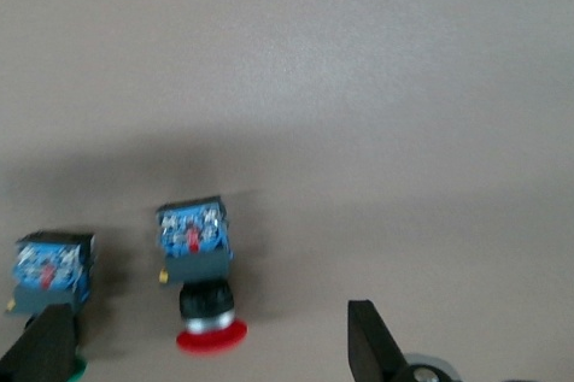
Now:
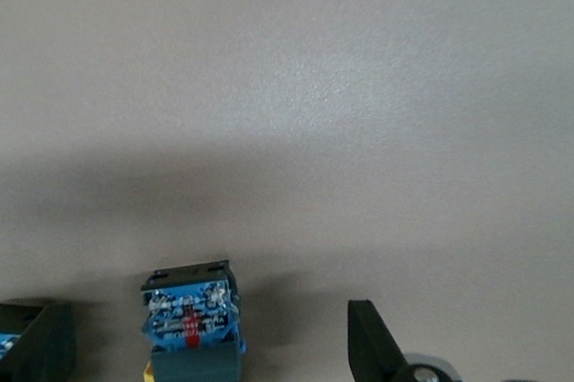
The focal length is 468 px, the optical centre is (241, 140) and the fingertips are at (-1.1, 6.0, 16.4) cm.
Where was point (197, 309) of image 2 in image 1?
[196, 225]
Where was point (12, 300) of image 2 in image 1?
[60, 228]
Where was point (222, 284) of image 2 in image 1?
[214, 207]
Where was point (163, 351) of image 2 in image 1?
[173, 257]
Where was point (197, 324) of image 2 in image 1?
[196, 236]
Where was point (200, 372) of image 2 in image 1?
[200, 270]
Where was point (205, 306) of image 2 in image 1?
[202, 224]
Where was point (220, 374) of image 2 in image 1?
[214, 270]
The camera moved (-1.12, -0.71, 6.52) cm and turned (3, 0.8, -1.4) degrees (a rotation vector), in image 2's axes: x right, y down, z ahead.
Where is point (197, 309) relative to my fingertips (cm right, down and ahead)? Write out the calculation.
Same point in image 1: (196, 225)
Lens distortion: small
With the camera's turn undone = (196, 225) rotated by (-3, -0.8, 1.4) degrees = (186, 249)
Shift in y = 249 − 309 = -60 px
Pixels from centre = 249 − 140 = 109 px
Depth = (focal length × move down − pixels from centre × move ahead) ÷ shift = (468 × (-0.71) − 109 × 6.52) ÷ (-60) = (-332.28 − 710.68) ÷ (-60) = -1042.96 ÷ (-60) = 17.4 cm
Right of the camera = (x − centre x) × depth ÷ focal length = (197 − 241) × 17.4 ÷ 468 = -1.6 cm
Down from the camera = (y − centre y) × depth ÷ focal length = (309 − 140) × 17.4 ÷ 468 = 6.3 cm
From the fingertips = (right, down, depth) − fingertips = (-1.6, 6.3, 17.4) − (-1.1, 6.0, 16.4) = (-0.5, 0.3, 1.0) cm
Between the fingers? maybe
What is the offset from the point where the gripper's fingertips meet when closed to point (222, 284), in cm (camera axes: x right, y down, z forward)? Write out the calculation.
Same point in image 1: (214, 207)
Lens distortion: small
With the camera's turn undone = (214, 207) rotated by (-3, -0.8, 1.4) degrees = (205, 232)
Shift in y = 232 − 284 = -52 px
Pixels from centre = 232 − 140 = 92 px
Depth = (focal length × move down − pixels from centre × move ahead) ÷ shift = (468 × (-0.71) − 92 × 6.52) ÷ (-52) = (-332.28 − 599.84) ÷ (-52) = -932.12 ÷ (-52) = 17.9 cm
Right of the camera = (x − centre x) × depth ÷ focal length = (222 − 241) × 17.9 ÷ 468 = -0.7 cm
Down from the camera = (y − centre y) × depth ÷ focal length = (284 − 140) × 17.9 ÷ 468 = 5.5 cm
From the fingertips = (right, down, depth) − fingertips = (-0.7, 5.5, 17.9) − (-1.1, 6.0, 16.4) = (0.4, -0.5, 1.5) cm
Between the fingers? no
